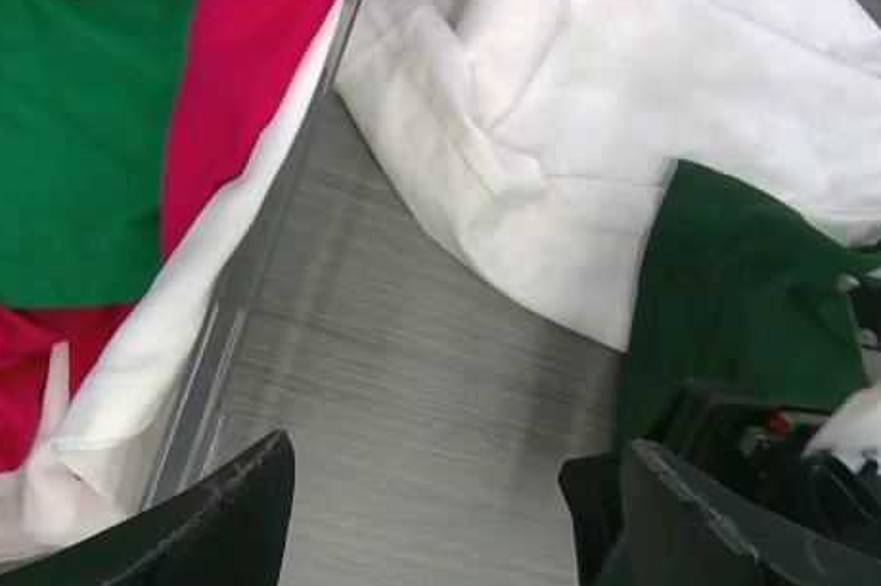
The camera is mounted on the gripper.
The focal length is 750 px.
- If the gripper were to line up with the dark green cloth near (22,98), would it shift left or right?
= left
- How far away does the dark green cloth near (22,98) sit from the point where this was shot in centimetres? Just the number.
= 28.0
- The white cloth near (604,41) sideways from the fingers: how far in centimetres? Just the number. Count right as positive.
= +6.7
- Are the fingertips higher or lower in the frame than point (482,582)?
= higher
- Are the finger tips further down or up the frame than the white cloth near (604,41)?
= down
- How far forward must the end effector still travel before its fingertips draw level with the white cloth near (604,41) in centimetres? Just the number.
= 27.8
